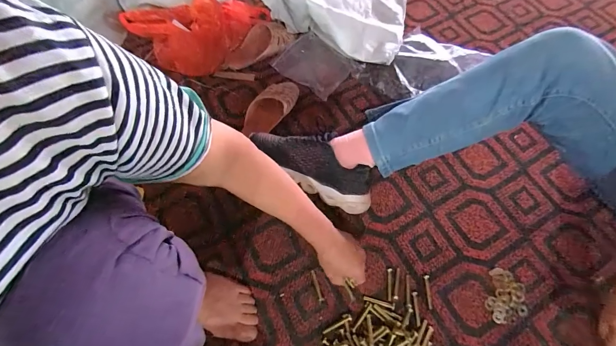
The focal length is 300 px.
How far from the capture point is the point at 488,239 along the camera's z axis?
1.876ft

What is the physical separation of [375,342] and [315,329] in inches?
3.90

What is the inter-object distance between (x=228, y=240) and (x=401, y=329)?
1.125 ft

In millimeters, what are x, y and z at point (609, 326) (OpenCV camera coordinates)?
(399, 203, 400)

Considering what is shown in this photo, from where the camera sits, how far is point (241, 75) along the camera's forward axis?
755 mm

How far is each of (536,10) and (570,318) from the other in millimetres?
793

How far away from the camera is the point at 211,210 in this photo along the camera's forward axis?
60.4cm

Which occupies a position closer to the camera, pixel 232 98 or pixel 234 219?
pixel 234 219

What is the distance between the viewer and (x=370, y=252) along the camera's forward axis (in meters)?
0.559

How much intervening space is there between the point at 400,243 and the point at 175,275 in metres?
0.436

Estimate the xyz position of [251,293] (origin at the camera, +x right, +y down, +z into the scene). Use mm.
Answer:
(-97, 209, 523)

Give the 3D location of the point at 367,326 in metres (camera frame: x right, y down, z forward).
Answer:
(0.097, 0.253, 0.497)

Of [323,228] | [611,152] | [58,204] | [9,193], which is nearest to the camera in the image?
[9,193]

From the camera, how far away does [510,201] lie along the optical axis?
61.0 centimetres

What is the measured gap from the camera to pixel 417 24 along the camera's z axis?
2.673 feet

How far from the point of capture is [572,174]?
631 millimetres

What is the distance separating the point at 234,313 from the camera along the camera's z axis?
500mm

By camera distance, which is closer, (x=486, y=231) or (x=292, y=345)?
(x=292, y=345)

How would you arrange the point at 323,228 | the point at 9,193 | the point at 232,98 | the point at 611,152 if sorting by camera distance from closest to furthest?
the point at 9,193, the point at 323,228, the point at 611,152, the point at 232,98

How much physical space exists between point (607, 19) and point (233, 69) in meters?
1.047

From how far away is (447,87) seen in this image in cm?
51.6

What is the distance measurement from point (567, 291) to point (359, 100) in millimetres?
541

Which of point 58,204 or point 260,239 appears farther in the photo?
point 260,239
